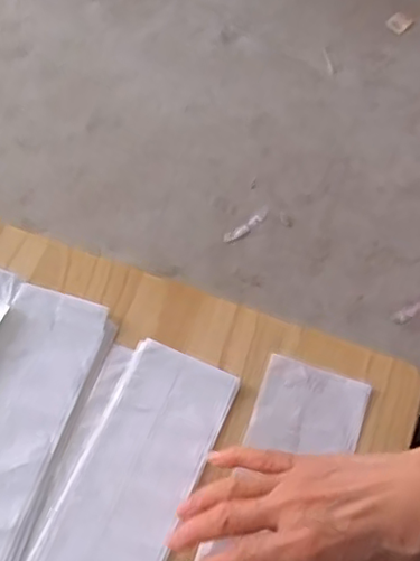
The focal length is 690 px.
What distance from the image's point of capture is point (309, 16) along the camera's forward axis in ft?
4.258

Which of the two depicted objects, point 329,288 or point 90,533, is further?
point 329,288

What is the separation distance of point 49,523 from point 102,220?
0.752 meters

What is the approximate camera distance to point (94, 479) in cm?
47.0

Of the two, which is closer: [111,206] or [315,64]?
[111,206]

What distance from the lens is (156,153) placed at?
1.172 meters

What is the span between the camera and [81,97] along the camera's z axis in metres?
1.161

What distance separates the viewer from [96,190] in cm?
115.0

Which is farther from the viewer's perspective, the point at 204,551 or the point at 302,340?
the point at 302,340

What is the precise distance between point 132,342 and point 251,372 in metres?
0.092

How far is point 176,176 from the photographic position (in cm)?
116.8

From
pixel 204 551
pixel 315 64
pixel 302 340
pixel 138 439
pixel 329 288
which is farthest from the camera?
pixel 315 64

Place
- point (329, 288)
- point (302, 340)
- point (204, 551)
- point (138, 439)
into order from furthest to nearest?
point (329, 288), point (302, 340), point (138, 439), point (204, 551)

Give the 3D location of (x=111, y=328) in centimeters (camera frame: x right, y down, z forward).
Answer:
(-7.7, 3.7, 52.8)

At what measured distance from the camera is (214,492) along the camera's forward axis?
17.38 inches

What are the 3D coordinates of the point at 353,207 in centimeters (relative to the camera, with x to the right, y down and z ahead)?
(22.0, -11.5, 114.0)

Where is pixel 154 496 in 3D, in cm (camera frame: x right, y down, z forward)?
(-3.9, 14.7, 47.0)

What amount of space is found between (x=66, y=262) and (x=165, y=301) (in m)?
0.089

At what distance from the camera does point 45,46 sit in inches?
51.31

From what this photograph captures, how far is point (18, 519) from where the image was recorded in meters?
0.458

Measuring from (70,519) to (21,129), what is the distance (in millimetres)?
854

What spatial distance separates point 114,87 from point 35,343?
0.767 m

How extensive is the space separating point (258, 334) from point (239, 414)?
0.064 m
